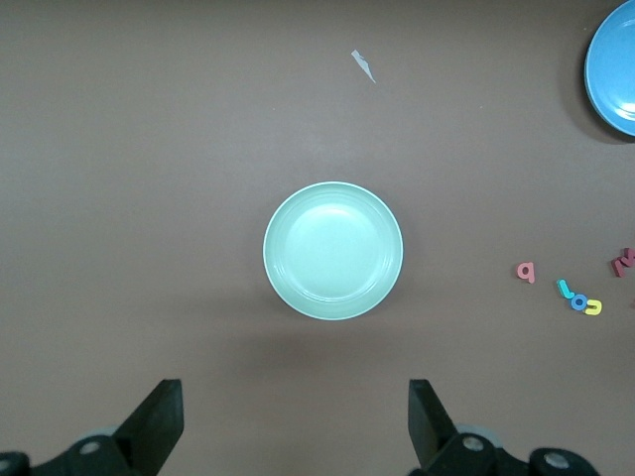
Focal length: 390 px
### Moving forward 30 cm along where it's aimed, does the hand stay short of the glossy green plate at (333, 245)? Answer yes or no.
yes

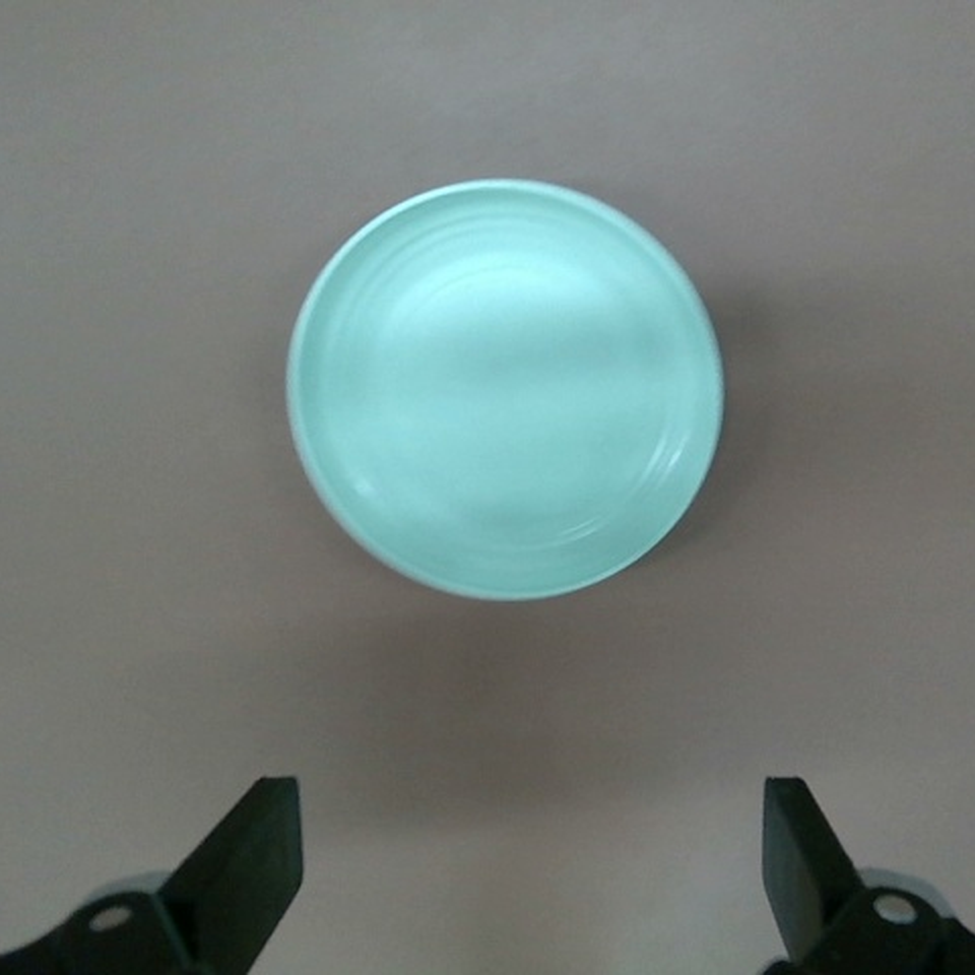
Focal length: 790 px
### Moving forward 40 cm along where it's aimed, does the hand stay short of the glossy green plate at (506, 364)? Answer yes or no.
no

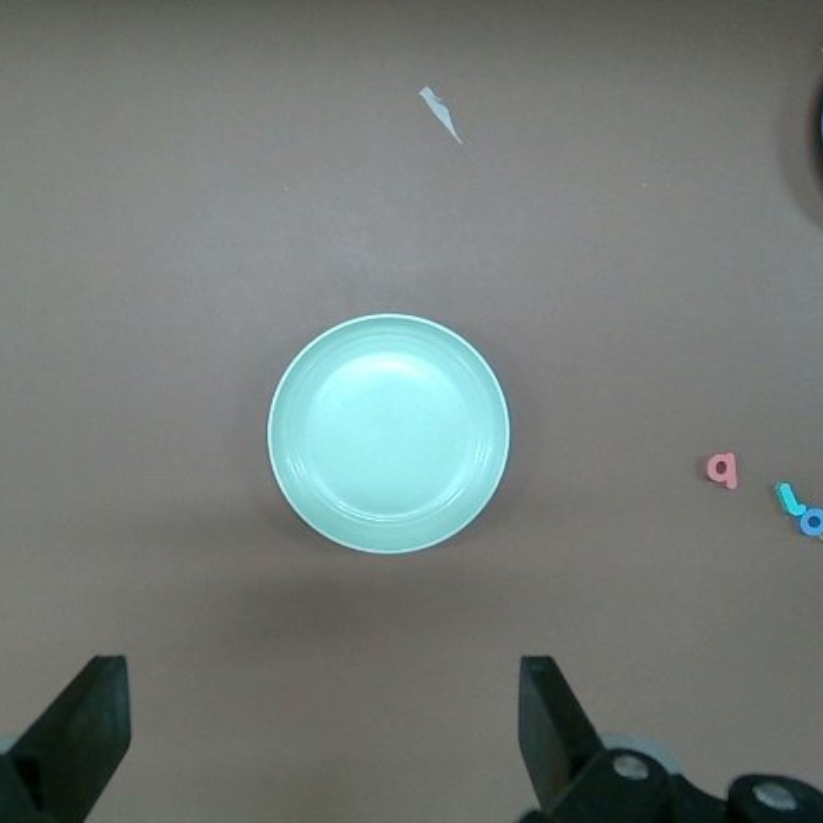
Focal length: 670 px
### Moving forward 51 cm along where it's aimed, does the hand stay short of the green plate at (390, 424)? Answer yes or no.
no

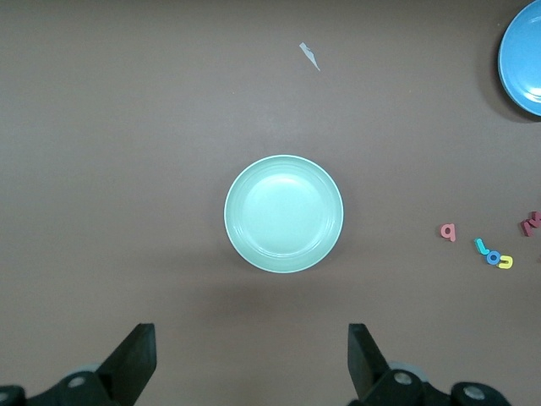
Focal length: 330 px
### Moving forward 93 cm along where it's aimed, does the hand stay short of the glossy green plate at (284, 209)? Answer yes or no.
no

